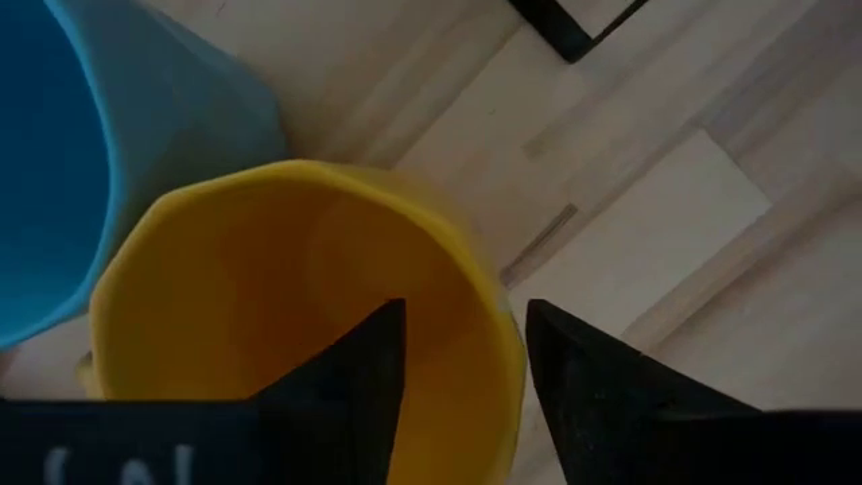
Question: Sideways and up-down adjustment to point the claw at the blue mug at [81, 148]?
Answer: 13.5 centimetres to the left; 3.6 centimetres up

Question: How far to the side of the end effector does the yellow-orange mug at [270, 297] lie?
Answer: 6.5 centimetres to the left

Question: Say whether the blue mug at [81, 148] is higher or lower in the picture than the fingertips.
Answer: higher

